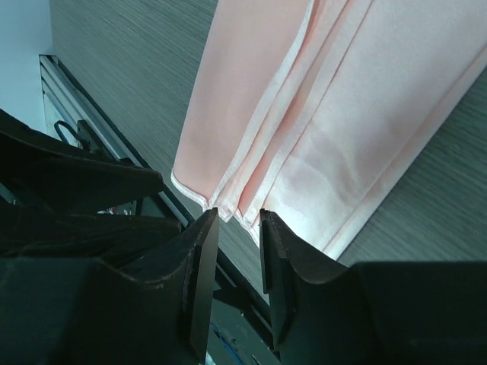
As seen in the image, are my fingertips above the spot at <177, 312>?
Yes.
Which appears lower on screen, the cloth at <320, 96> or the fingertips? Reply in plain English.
In the picture, the fingertips appear lower than the cloth at <320, 96>.
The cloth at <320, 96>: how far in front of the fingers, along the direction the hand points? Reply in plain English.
The fingertips would draw level with the cloth at <320, 96> after a forward move of 6.8 cm.
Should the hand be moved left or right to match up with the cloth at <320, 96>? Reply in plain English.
In the photo, the cloth at <320, 96> is found to the right of the gripper.
